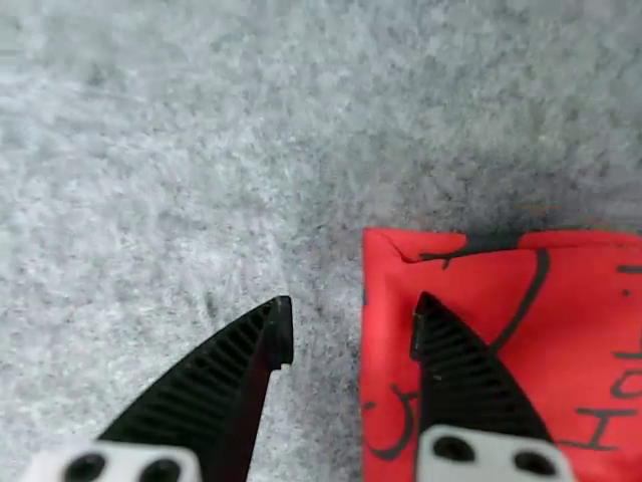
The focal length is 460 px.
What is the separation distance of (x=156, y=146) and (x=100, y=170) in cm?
1.7

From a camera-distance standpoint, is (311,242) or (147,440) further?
(311,242)

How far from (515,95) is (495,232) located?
3.7 cm

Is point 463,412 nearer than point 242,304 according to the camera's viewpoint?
Yes

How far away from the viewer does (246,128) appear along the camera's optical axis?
0.390 ft

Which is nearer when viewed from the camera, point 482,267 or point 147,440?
point 147,440

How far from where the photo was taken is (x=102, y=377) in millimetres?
142

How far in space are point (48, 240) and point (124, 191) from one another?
0.03m

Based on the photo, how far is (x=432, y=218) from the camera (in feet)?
0.42

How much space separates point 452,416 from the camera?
3.33 inches

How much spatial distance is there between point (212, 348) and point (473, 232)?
78 millimetres

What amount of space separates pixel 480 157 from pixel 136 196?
93 mm

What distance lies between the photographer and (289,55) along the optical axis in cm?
11.3

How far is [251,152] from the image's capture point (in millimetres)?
121

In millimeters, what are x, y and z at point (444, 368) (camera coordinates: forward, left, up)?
(98, -29, -28)

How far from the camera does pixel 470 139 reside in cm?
12.1

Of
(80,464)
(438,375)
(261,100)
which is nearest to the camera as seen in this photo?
(80,464)

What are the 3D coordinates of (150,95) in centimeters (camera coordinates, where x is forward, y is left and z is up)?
(11.5, 4.0, 3.5)

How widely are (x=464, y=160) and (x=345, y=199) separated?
0.03m

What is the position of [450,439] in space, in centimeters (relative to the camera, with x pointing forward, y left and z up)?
(7.7, -2.4, -3.4)

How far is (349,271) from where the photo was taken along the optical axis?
0.440 ft

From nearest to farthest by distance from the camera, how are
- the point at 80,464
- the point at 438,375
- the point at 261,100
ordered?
the point at 80,464 → the point at 438,375 → the point at 261,100

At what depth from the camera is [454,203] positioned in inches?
5.00
